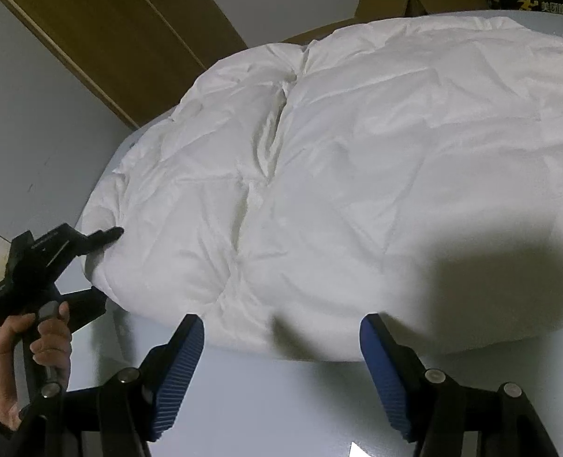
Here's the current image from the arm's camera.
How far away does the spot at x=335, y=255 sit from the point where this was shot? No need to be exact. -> Close to 5 inches.
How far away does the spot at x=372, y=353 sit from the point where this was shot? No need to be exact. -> Close to 4 inches.
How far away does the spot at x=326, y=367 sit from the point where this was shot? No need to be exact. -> Close to 6 inches.
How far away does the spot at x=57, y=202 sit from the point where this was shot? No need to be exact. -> Close to 22 inches.
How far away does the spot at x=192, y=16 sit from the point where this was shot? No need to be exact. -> Close to 43 inches.
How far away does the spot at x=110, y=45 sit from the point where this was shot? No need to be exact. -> Close to 27 inches.
